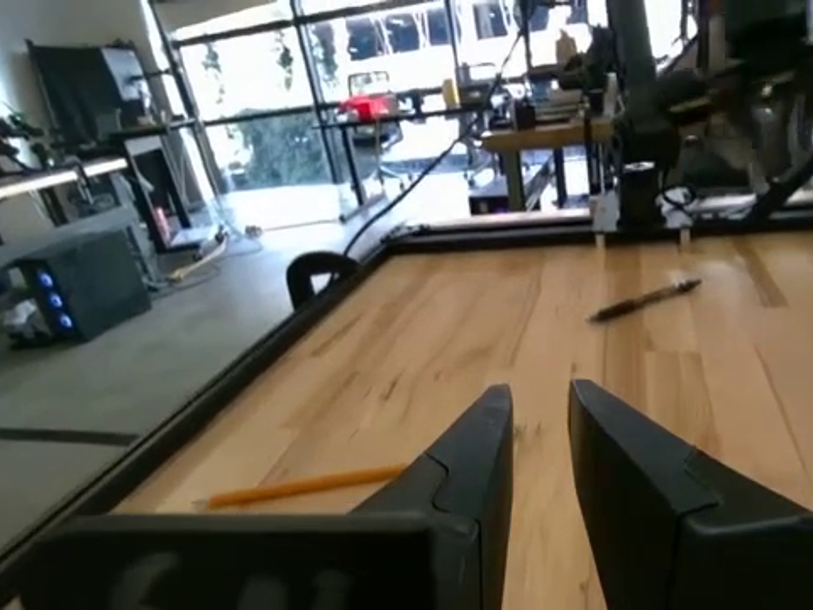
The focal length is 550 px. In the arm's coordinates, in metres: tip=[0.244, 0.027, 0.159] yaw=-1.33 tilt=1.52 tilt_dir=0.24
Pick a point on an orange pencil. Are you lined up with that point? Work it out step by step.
Orange pencil: at (332, 482)
Where the gripper would land if it went straight down: below the image
Gap right in the image ≈ -0.133 m
Gap up in the image ≈ 0.200 m
Image right, in the arm's axes = (cos(yaw), sin(yaw)) = (cos(-1.33), sin(-1.33)) = (0.238, -0.971)
Image up, in the arm's axes = (-sin(yaw), cos(yaw)) = (0.971, 0.238)
Move = gap right * image right + gap up * image up = -0.133 * (0.238, -0.971) + 0.200 * (0.971, 0.238) = (0.163, 0.177) m
Target = tip + move = (0.244, 0.027) + (0.163, 0.177) = (0.407, 0.204) m
Distance to move = sqrt(0.163^2 + 0.177^2) = 0.241 m
Lined up (within 0.02 m)? 0.241 >= 0.02, so no
